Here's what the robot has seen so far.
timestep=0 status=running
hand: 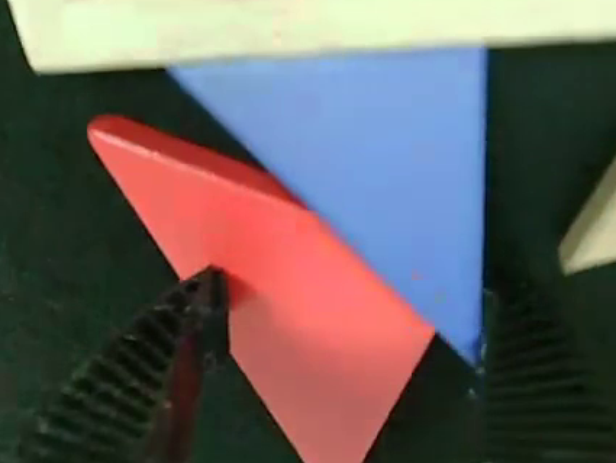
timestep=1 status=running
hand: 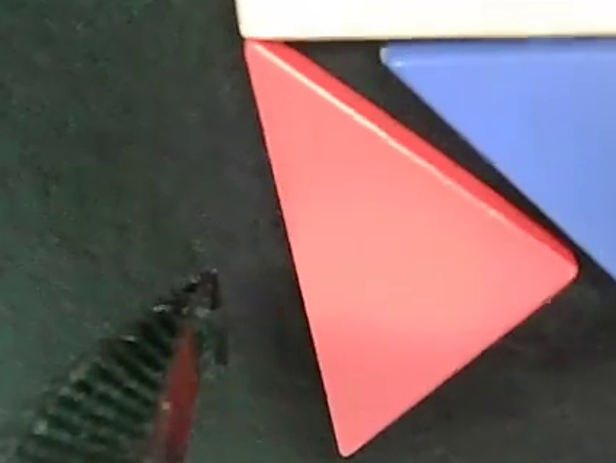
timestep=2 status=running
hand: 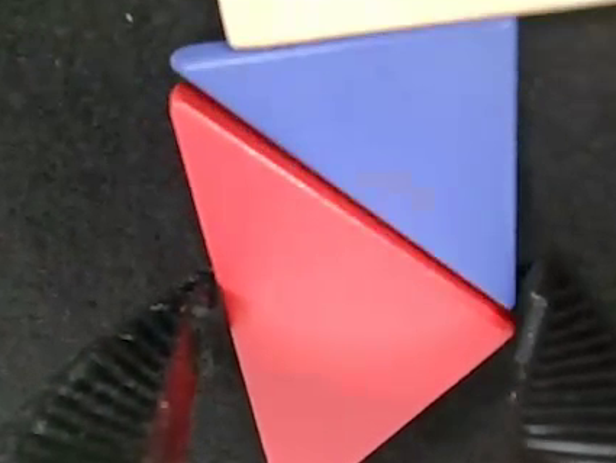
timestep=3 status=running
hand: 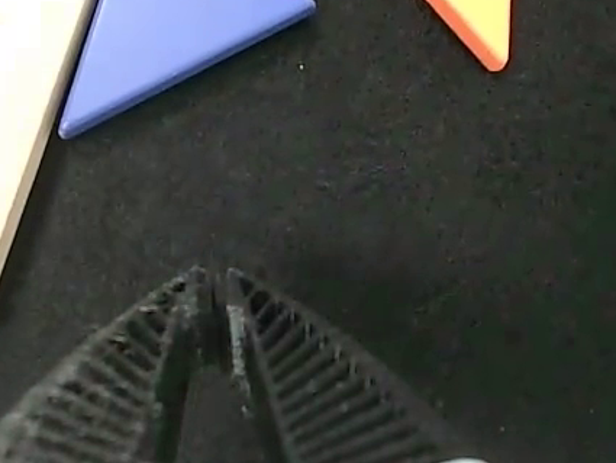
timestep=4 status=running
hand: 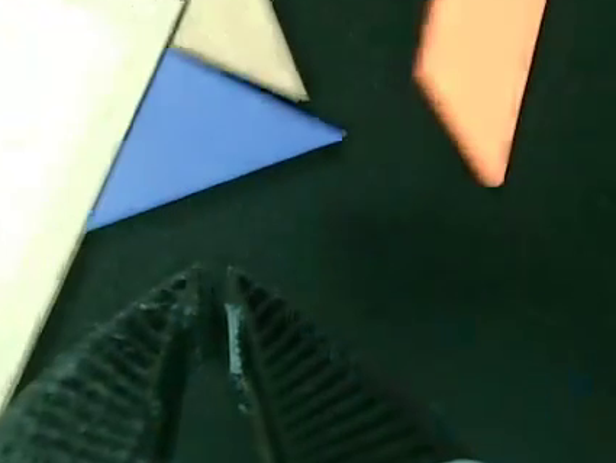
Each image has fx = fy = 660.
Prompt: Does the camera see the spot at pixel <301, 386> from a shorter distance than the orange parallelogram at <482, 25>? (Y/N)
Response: Y

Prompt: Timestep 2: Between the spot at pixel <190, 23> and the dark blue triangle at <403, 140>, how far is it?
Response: The segment joining the dark blue triangle at <403, 140> and the spot at pixel <190, 23> has a length of 4 cm.

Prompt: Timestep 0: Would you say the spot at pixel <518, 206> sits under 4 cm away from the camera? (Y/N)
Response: N

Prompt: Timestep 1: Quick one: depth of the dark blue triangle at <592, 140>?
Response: Looking through the camera, the dark blue triangle at <592, 140> is about 11 cm away.

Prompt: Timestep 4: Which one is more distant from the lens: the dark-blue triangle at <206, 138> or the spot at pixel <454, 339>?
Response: Depth comparison of the dark-blue triangle at <206, 138> and the spot at pixel <454, 339>: the farther is the spot at pixel <454, 339>.

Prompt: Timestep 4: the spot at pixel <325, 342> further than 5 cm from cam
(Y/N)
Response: Y

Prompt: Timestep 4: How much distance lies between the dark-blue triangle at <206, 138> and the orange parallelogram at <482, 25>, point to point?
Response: The orange parallelogram at <482, 25> lies at a distance from the dark-blue triangle at <206, 138> of about 7 cm.

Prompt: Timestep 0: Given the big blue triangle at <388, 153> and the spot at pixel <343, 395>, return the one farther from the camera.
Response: Between the big blue triangle at <388, 153> and the spot at pixel <343, 395>, the more distant from the lens is the spot at pixel <343, 395>.

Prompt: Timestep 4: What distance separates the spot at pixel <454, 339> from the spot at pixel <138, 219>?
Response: Between the spot at pixel <454, 339> and the spot at pixel <138, 219>, the distance is 9 cm.

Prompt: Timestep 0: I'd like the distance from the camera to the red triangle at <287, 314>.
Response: The distance between the camera and the red triangle at <287, 314> comes out to 13 cm.

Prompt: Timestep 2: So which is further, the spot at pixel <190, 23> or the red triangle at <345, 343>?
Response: Between the spot at pixel <190, 23> and the red triangle at <345, 343>, the object deeper in the scene is the red triangle at <345, 343>.

